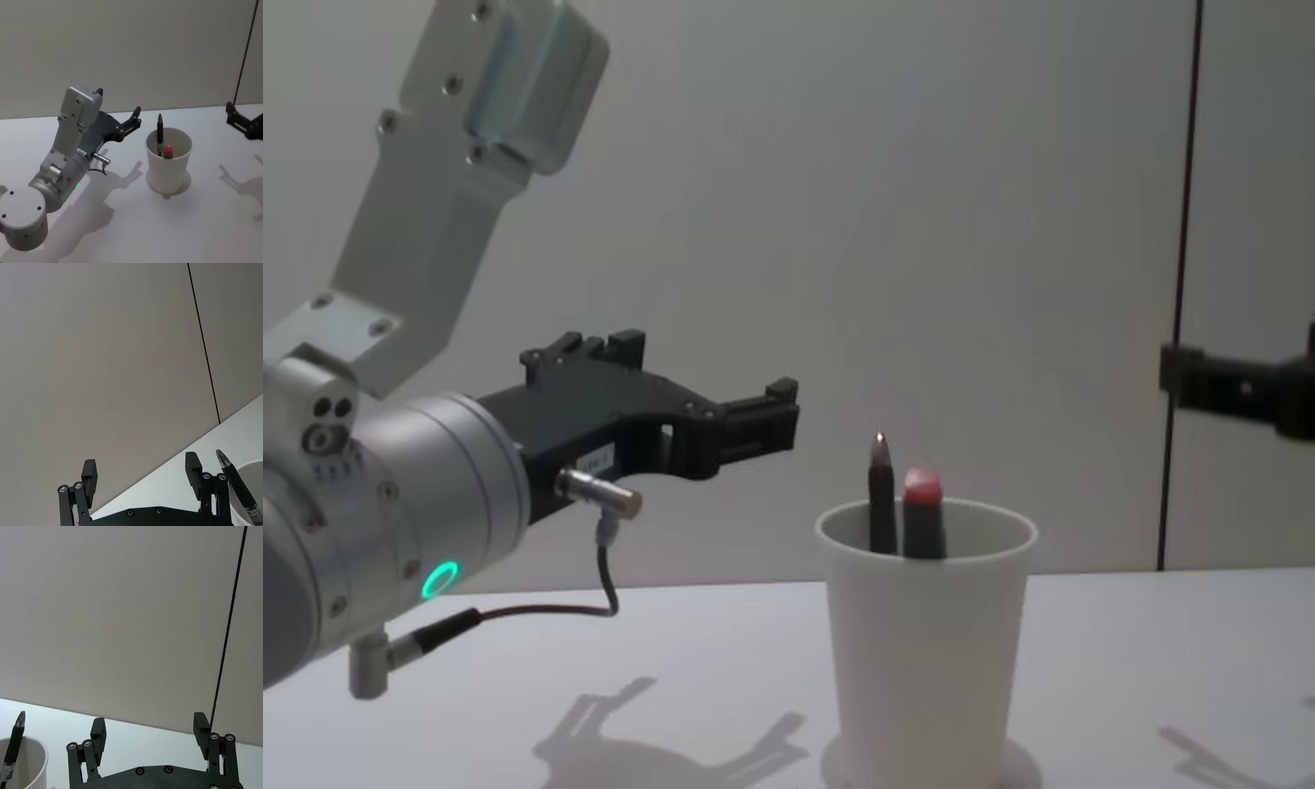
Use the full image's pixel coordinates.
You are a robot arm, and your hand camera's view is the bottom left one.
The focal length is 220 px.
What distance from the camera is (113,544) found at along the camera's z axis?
13.62 inches

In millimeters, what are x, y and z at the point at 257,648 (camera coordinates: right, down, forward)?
(202, -14, 332)

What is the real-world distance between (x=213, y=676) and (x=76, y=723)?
29.2 centimetres

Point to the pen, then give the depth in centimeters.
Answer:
(13,745), 24.5 centimeters

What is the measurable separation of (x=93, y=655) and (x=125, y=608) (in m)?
0.116

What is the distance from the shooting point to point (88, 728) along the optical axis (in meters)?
0.445

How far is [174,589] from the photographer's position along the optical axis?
0.341 m

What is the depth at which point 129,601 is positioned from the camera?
37.1 centimetres

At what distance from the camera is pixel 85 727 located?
0.447m

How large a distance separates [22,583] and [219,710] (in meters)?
0.442

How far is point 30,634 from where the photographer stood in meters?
0.461

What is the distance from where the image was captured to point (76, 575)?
1.260 ft

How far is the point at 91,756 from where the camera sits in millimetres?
129

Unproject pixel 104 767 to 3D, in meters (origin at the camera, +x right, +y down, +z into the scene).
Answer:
(-0.043, 0.181, 0.356)

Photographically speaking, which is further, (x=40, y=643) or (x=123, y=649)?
(x=40, y=643)

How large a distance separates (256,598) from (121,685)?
282 millimetres

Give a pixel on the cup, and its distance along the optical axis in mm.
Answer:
[32,765], 248 mm

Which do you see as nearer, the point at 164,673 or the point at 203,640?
the point at 203,640

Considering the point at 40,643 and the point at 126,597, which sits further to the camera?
the point at 40,643
